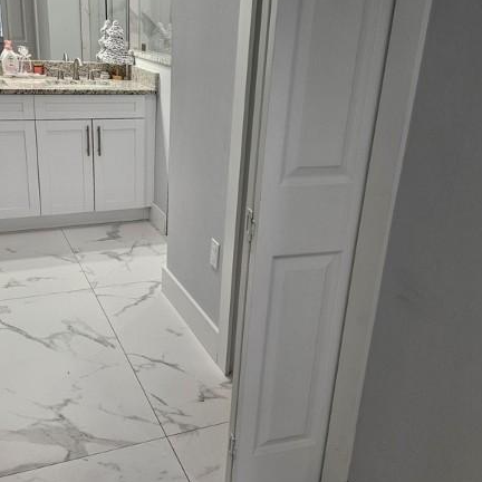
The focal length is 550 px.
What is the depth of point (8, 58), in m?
3.596
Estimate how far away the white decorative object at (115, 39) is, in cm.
376.6
